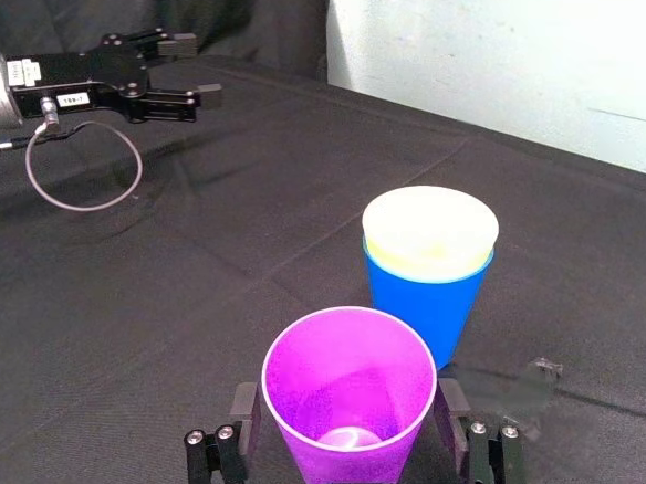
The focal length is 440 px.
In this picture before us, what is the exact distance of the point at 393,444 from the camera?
0.15m

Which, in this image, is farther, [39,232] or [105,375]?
[39,232]

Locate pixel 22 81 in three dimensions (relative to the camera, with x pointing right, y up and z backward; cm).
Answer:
(-21.8, 11.7, -31.5)

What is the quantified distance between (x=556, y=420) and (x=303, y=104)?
0.49 metres

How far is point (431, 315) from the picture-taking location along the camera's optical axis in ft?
0.68

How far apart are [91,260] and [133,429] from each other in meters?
0.17

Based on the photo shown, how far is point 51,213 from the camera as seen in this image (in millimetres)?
411

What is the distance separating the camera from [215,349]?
0.27m

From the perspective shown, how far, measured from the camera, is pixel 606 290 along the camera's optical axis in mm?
297

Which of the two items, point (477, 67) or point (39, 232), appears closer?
point (39, 232)

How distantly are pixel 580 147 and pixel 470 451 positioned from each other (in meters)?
0.70

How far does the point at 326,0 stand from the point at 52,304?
2.319 feet

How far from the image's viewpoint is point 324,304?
11.83 inches

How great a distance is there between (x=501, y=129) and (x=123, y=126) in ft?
2.04

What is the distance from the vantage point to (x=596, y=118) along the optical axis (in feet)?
2.17

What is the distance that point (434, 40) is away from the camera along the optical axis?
0.80 meters

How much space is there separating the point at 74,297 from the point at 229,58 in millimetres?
619

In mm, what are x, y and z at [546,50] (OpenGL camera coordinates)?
(342, 293, -671)

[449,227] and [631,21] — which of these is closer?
[449,227]

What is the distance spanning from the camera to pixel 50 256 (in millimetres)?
359

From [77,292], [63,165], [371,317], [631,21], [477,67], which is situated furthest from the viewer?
[477,67]

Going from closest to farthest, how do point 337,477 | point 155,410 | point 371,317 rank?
point 337,477 → point 371,317 → point 155,410

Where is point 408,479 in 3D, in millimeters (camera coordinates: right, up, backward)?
(41, -114, -205)
